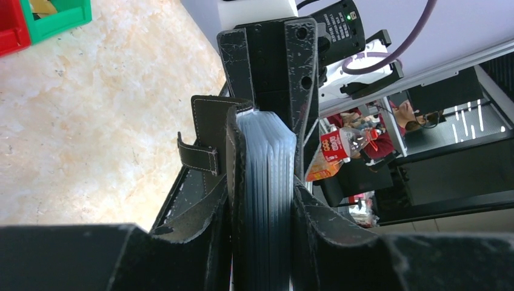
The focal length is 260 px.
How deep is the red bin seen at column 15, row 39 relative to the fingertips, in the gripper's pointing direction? 0.238 m.
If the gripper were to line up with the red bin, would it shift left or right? Left.
